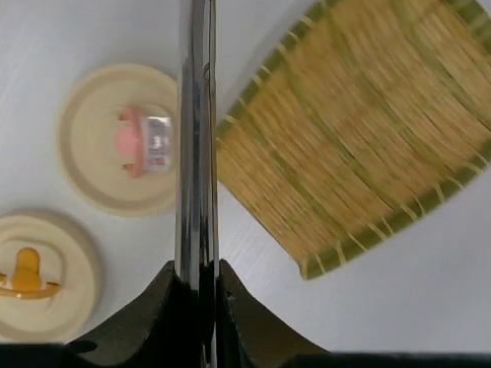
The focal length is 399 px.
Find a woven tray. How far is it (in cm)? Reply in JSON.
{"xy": [370, 117], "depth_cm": 30.1}
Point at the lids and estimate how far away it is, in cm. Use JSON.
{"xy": [95, 157], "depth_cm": 30.6}
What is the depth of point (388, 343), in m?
0.345
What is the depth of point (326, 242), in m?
0.301
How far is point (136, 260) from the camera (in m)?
0.335
